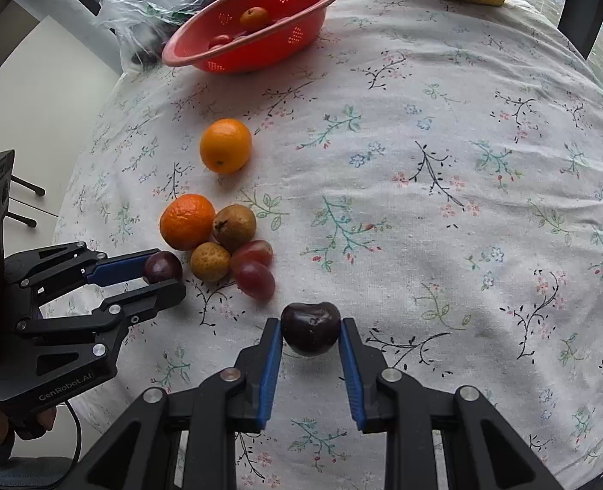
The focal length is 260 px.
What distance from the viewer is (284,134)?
0.182m

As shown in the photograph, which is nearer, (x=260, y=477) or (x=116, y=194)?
(x=260, y=477)

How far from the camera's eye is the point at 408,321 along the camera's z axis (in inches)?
4.97

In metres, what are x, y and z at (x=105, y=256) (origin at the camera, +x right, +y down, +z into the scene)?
(-0.135, 0.006, 0.143)

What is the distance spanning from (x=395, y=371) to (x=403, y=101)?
176 mm

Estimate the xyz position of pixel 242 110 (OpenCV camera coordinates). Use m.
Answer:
(-0.052, -0.118, 0.204)

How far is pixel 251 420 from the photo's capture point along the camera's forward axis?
0.064 metres

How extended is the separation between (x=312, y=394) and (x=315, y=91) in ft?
0.710

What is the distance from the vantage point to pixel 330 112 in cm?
17.5

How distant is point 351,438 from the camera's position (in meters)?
0.120

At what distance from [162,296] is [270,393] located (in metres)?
0.096

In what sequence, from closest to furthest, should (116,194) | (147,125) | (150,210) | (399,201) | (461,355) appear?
(461,355), (399,201), (150,210), (116,194), (147,125)

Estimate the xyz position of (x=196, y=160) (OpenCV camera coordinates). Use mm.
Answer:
(-89, -73, 203)

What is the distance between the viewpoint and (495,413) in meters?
0.048

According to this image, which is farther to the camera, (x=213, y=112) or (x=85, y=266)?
(x=213, y=112)

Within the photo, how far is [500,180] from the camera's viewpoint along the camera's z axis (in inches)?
5.08

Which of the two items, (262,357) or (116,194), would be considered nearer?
(262,357)

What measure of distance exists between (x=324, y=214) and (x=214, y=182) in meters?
0.092

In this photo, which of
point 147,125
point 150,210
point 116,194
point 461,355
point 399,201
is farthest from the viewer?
point 147,125

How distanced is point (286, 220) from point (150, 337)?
0.460 ft

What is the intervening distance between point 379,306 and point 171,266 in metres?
0.127

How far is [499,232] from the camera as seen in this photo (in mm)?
122

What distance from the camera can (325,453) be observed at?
121 millimetres
